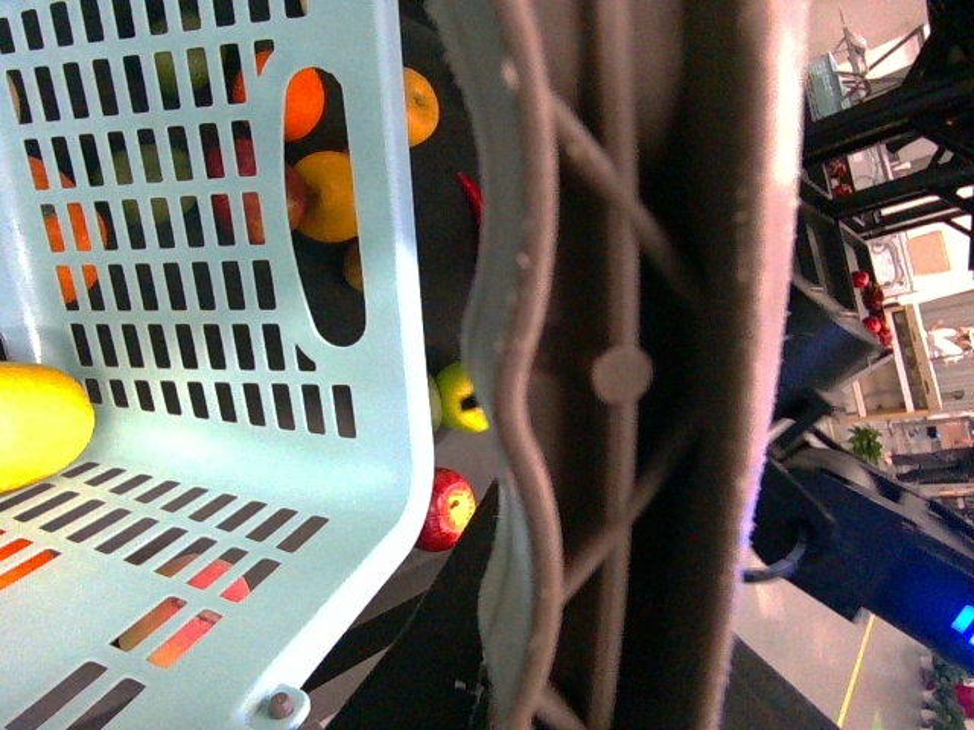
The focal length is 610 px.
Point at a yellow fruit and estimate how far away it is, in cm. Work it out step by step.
Position in the image: (46, 409)
Edges: (47, 367), (47, 476)
Size in the image = 476 − 367 = 109 px
Physical size ≈ 5.0 cm
Depth = focal length × physical size / size in the image = 610 × 5.0 / 109 = 28.0 cm
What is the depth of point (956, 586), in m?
0.238
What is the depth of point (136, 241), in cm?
26.4
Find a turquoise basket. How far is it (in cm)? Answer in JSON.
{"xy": [262, 449], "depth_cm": 26.6}
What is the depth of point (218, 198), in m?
0.249
